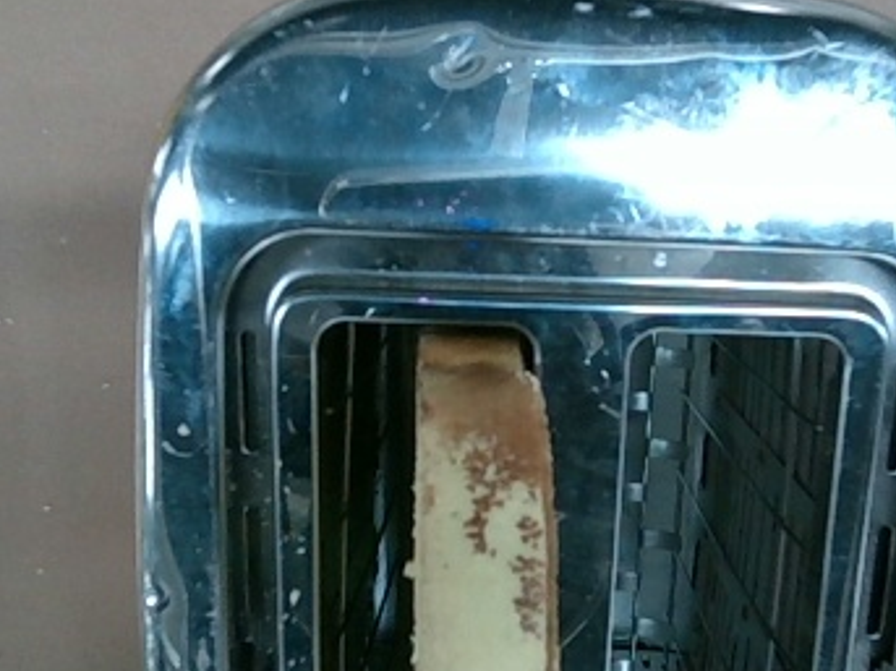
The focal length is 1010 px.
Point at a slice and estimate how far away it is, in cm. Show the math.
Position in the image: (487, 664)
Edges: (417, 652), (556, 654)
Size in pixels = √((556 − 417)² + (654 − 652)²) = 139 px
True size ≈ 1.8 cm
Depth = focal length × true size / size in pixels = 1010 × 1.8 / 139 = 13.1 cm
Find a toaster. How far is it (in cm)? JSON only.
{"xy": [732, 207], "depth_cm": 16.0}
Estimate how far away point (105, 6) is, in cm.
32.4
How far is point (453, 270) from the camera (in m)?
0.16
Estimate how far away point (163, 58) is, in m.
0.33
